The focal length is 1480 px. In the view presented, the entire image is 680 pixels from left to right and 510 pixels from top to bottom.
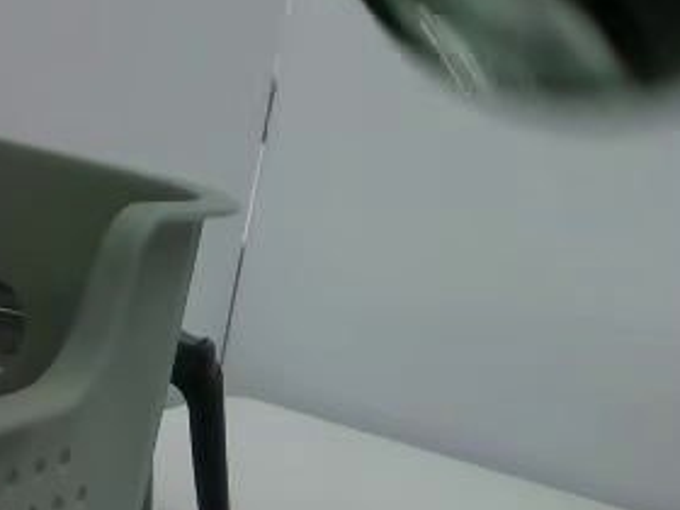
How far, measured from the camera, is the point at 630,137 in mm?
883

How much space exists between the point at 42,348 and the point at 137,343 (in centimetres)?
7.9

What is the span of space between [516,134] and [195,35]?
0.676ft

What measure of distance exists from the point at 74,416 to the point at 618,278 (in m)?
0.63

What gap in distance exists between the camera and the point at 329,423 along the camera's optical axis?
942mm

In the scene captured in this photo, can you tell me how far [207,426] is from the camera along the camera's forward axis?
0.59 m

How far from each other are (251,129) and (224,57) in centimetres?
6.5

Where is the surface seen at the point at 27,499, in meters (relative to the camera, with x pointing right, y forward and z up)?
(-0.062, 0.293, -0.048)

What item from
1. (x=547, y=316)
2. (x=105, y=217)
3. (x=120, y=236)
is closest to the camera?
(x=120, y=236)

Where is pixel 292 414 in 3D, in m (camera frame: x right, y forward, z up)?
(-0.031, 0.954, -0.103)

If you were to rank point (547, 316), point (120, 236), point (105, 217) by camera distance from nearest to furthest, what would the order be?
point (120, 236), point (105, 217), point (547, 316)

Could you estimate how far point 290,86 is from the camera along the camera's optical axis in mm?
964

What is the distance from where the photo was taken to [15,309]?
56.5 centimetres

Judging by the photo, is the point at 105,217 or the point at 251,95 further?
the point at 251,95

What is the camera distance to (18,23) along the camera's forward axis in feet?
2.28

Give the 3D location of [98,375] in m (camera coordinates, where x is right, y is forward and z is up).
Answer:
(-0.048, 0.292, -0.024)

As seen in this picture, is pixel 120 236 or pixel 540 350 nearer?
pixel 120 236

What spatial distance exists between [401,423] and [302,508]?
201 mm

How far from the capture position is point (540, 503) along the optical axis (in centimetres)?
85.5

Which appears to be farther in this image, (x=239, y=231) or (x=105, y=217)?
(x=239, y=231)

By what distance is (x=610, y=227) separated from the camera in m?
0.89

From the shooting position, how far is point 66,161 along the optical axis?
389 mm

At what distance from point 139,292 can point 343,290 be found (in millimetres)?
648
